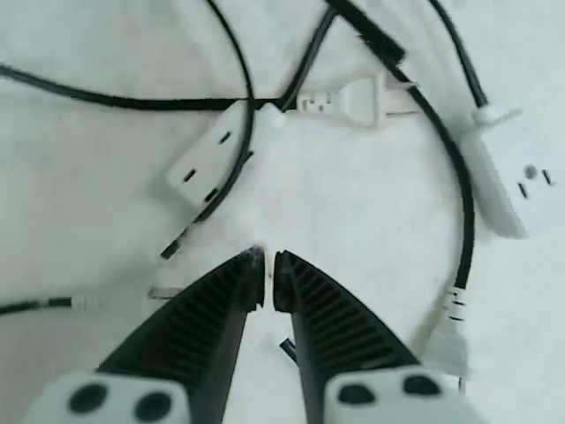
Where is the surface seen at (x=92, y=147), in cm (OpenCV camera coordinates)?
(-9.0, -2.9, 17.9)

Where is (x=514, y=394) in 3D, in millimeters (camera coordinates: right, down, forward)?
(103, 84, 185)

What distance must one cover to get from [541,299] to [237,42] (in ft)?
0.60

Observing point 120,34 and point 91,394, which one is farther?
point 120,34

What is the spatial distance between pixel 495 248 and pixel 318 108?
0.339 feet

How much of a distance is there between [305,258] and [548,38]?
151mm

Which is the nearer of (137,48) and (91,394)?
(91,394)

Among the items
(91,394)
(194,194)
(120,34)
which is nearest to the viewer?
(91,394)

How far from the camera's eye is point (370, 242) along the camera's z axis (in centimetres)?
18.2

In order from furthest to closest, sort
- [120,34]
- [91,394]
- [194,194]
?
[120,34]
[194,194]
[91,394]

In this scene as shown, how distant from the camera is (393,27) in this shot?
182mm

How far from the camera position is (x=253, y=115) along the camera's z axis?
0.16 meters

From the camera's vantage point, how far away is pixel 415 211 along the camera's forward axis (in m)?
0.18

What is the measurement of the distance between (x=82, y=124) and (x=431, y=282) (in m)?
0.17

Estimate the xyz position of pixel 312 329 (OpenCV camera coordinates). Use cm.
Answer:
(0.5, 2.9, 9.8)

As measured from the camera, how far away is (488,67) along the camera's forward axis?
0.18m

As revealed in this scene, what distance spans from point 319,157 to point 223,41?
0.222 feet

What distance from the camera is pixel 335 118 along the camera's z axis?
18.0 cm

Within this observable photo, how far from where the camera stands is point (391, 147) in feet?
0.60

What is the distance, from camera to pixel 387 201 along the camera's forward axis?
18.2 centimetres

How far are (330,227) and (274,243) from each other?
0.03 m

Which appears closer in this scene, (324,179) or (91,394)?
(91,394)

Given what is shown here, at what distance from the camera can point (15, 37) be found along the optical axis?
0.18 m
